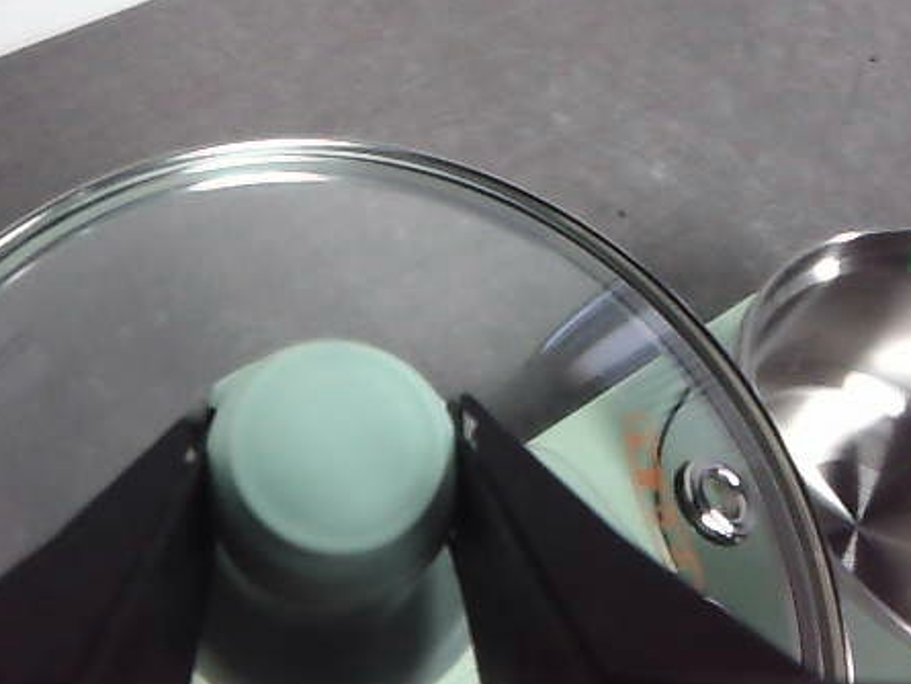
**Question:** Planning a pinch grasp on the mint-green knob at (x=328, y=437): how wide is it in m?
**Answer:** Approximately 0.027 m.

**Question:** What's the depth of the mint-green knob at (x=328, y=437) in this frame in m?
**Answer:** Approximately 0.108 m.

